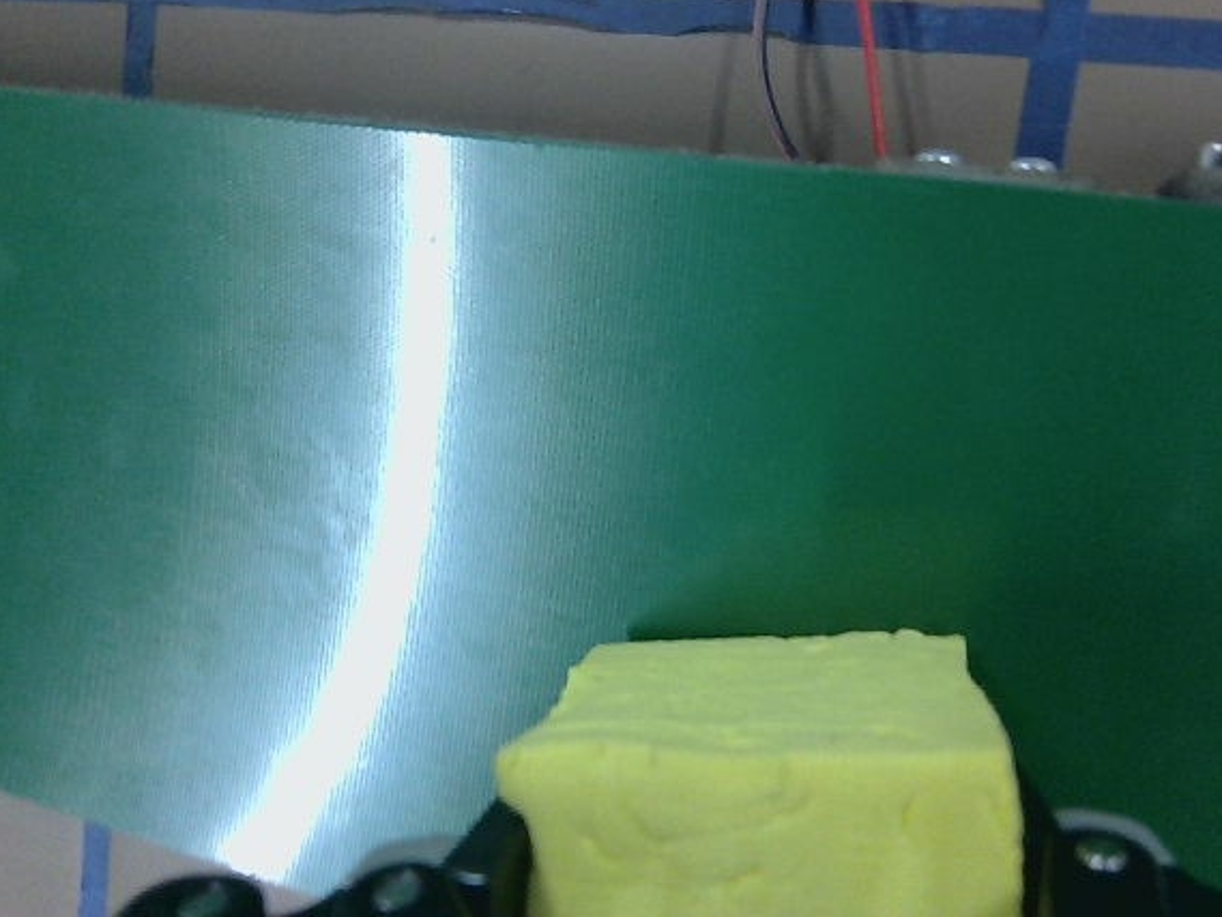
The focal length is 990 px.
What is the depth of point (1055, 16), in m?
0.208
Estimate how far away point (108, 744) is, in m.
0.205
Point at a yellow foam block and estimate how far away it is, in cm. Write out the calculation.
Pixel: (733, 776)
Opposite edges: (499, 774), (1014, 774)
Size in the image = 1014 - 499 = 515 px
Real size ≈ 6.1 cm
Depth = focal length × real size / size in the image = 990 × 6.1 / 515 = 11.7 cm
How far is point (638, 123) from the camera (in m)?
0.235
